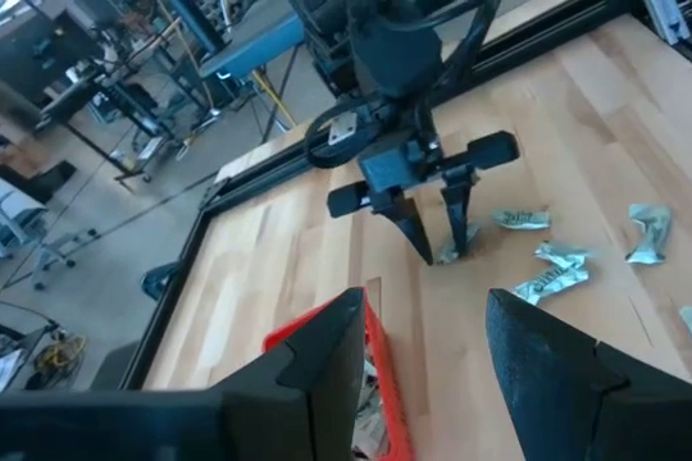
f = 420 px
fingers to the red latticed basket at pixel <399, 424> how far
9 in
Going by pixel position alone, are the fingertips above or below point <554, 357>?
above
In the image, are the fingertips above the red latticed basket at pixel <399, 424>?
yes
